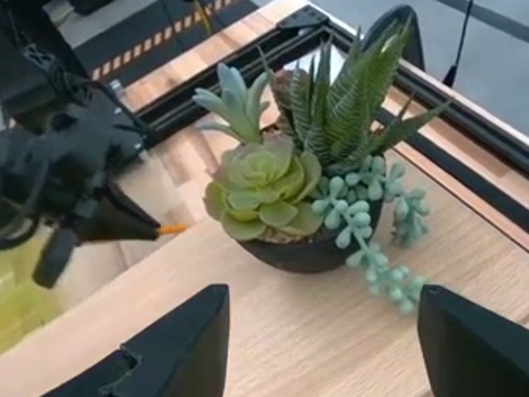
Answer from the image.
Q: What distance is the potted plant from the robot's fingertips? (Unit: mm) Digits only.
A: 163
